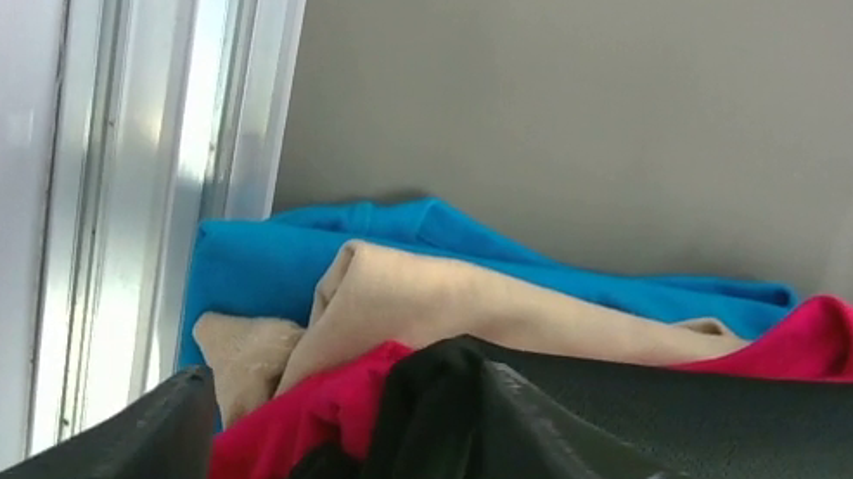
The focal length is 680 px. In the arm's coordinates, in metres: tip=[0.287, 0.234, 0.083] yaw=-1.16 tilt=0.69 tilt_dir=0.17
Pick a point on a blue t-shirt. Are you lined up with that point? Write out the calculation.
Blue t-shirt: pixel (298, 249)
Going straight down, the gripper lands at: (324, 348)
Offset right in the picture ≈ -0.004 m
Offset up in the picture ≈ 0.024 m
Picture right, in the arm's axes = (cos(yaw), sin(yaw)) = (cos(-1.16), sin(-1.16)) = (0.399, -0.917)
Picture up, in the arm's axes = (-sin(yaw), cos(yaw)) = (0.917, 0.399)
Move = offset right × picture right + offset up × picture up = -0.004 × (0.399, -0.917) + 0.024 × (0.917, 0.399) = (0.020, 0.013) m
Target = tip + move = (0.287, 0.234) + (0.020, 0.013) = (0.307, 0.247) m
Length of the move = √(0.020² + 0.013²) = 0.024 m
Lined up (within 0.02 m)? 0.024 ≥ 0.02, so no
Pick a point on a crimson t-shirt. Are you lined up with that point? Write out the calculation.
Crimson t-shirt: pixel (270, 459)
Going straight down, the gripper lands at: (324, 348)
Offset right in the picture ≈ -0.015 m
Offset up in the picture ≈ -0.026 m
Picture right, in the arm's axes = (cos(yaw), sin(yaw)) = (cos(-1.16), sin(-1.16)) = (0.399, -0.917)
Picture up, in the arm's axes = (-sin(yaw), cos(yaw)) = (0.917, 0.399)
Move = offset right × picture right + offset up × picture up = -0.015 × (0.399, -0.917) + (-0.026) × (0.917, 0.399) = (-0.030, 0.003) m
Target = tip + move = (0.287, 0.234) + (-0.030, 0.003) = (0.257, 0.237) m
Length of the move = √((-0.030)² + 0.003²) = 0.030 m
Lined up (within 0.02 m)? 0.030 ≥ 0.02, so no
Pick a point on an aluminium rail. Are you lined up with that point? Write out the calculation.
Aluminium rail: pixel (149, 139)
Going straight down, the gripper lands at: (324, 348)
Offset right in the picture ≈ -0.046 m
Offset up in the picture ≈ 0.055 m
Picture right, in the arm's axes = (cos(yaw), sin(yaw)) = (cos(-1.16), sin(-1.16)) = (0.399, -0.917)
Picture up, in the arm's axes = (-sin(yaw), cos(yaw)) = (0.917, 0.399)
Move = offset right × picture right + offset up × picture up = -0.046 × (0.399, -0.917) + 0.055 × (0.917, 0.399) = (0.032, 0.064) m
Target = tip + move = (0.287, 0.234) + (0.032, 0.064) = (0.319, 0.298) m
Length of the move = √(0.032² + 0.064²) = 0.072 m
Lined up (within 0.02 m)? 0.072 ≥ 0.02, so no
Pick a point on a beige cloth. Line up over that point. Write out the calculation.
Beige cloth: pixel (452, 303)
Going straight down, the gripper lands at: (324, 348)
Offset right in the picture ≈ 0.036 m
Offset up in the picture ≈ 0.010 m
Picture right, in the arm's axes = (cos(yaw), sin(yaw)) = (cos(-1.16), sin(-1.16)) = (0.399, -0.917)
Picture up, in the arm's axes = (-sin(yaw), cos(yaw)) = (0.917, 0.399)
Move = offset right × picture right + offset up × picture up = 0.036 × (0.399, -0.917) + 0.010 × (0.917, 0.399) = (0.024, -0.029) m
Target = tip + move = (0.287, 0.234) + (0.024, -0.029) = (0.311, 0.205) m
Length of the move = √(0.024² + (-0.029)²) = 0.038 m
Lined up to begin with (within 0.02 m)? 0.038 ≥ 0.02, so no
